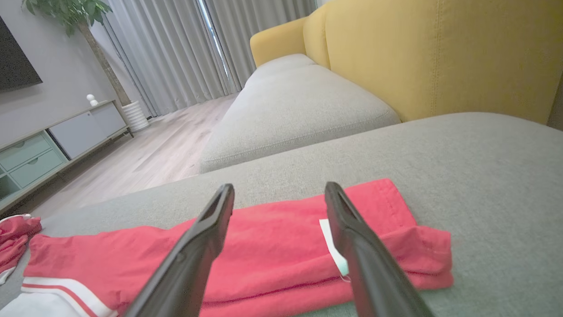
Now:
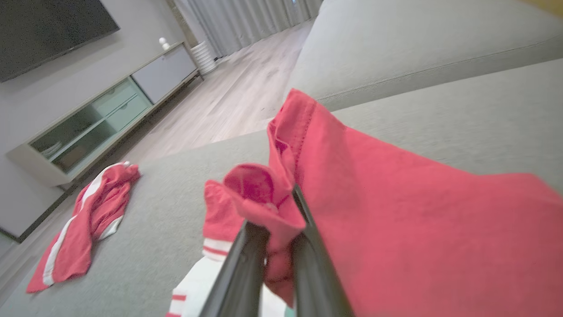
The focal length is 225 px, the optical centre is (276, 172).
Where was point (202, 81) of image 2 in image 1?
[132, 138]
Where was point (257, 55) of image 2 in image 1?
[191, 117]
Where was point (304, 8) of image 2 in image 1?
[236, 82]
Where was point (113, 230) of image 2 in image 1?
[2, 282]
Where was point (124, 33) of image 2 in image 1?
[46, 86]
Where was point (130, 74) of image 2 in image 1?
[46, 128]
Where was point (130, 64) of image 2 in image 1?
[48, 117]
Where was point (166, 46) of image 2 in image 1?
[94, 102]
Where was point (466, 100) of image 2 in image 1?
[311, 156]
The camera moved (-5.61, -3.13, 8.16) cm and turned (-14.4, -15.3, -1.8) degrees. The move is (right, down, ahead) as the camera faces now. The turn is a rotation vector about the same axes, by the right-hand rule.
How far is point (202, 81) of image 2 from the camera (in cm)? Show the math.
Match in image 1: (132, 138)
Lens distortion: small
Without the rotation = (132, 138) rotated by (14.4, 15.3, 1.8) degrees = (201, 81)
Shift in x = 201 - 202 = -1 px, too small to triangulate
Estimated depth ≈ 290.5 cm
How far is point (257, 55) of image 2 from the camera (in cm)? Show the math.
Match in image 1: (191, 117)
Lens distortion: small
Without the rotation = (191, 117) rotated by (14.4, 15.3, 1.8) degrees = (253, 55)
Shift in x = 253 - 257 = -4 px, too small to triangulate
Estimated depth ≈ 271.0 cm
